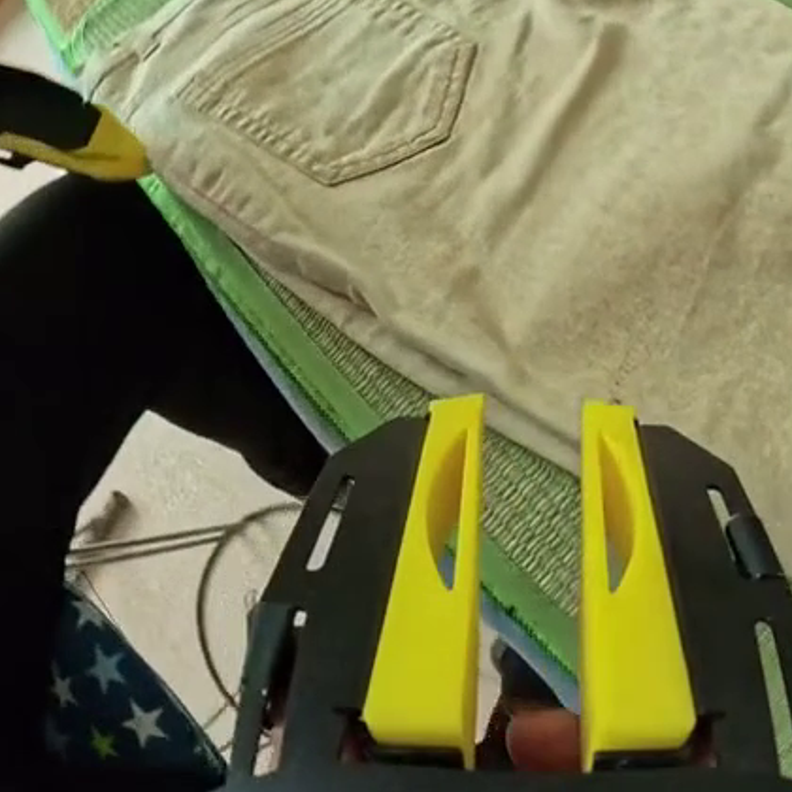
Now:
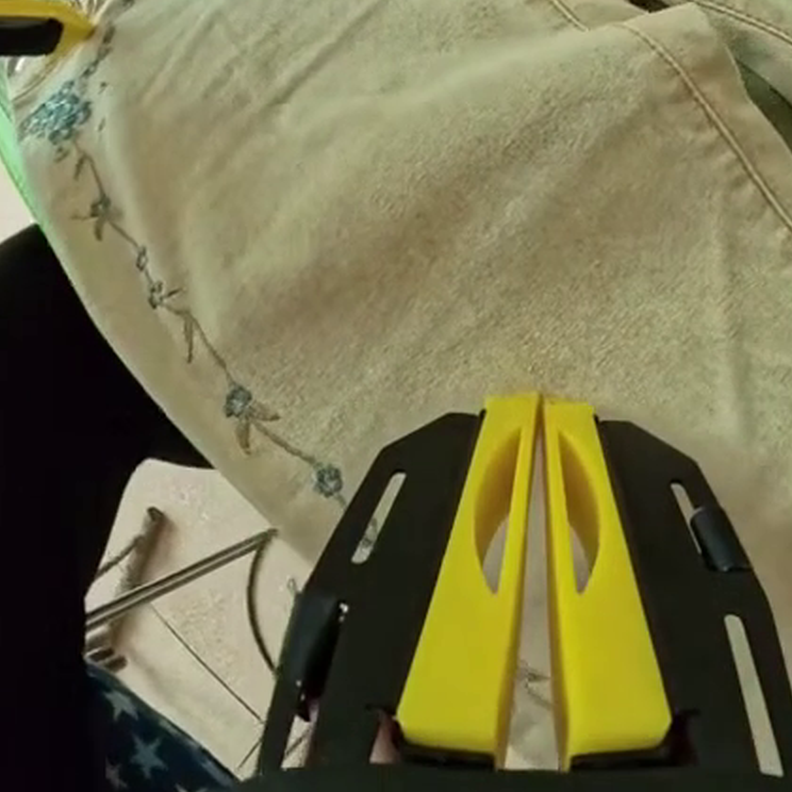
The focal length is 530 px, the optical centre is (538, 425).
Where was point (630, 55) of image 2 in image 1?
[679, 196]
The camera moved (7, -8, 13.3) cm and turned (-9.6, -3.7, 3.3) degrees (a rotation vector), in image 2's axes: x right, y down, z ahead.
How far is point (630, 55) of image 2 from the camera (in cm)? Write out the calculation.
Match in image 1: (679, 196)
Lens distortion: too large to triangulate
Estimated depth ≈ 15.5 cm
